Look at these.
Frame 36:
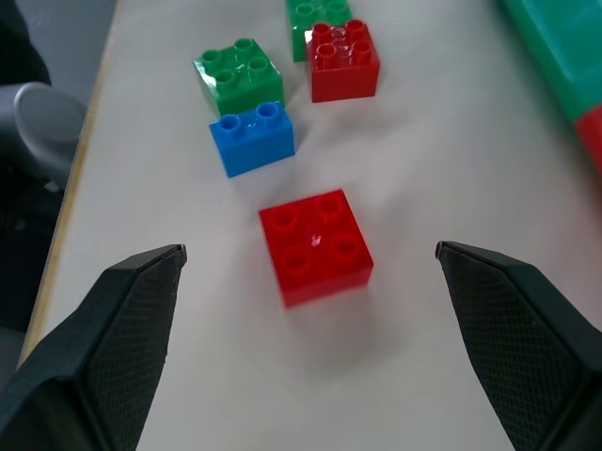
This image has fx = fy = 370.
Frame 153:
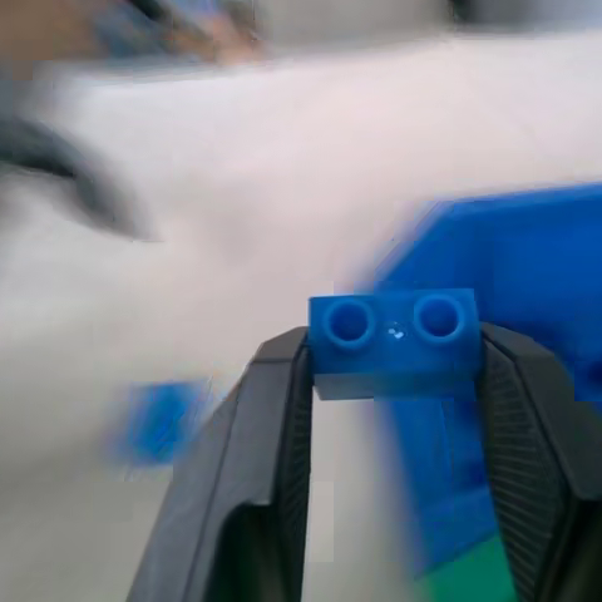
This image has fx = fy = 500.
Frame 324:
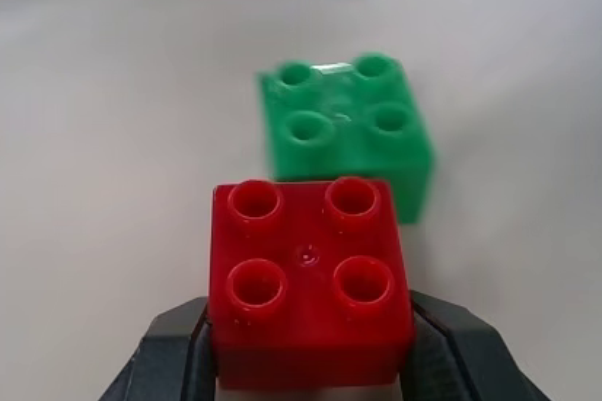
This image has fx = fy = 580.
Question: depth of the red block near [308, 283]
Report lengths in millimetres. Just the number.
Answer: 87

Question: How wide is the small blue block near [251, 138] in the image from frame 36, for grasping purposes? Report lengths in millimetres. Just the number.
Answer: 32

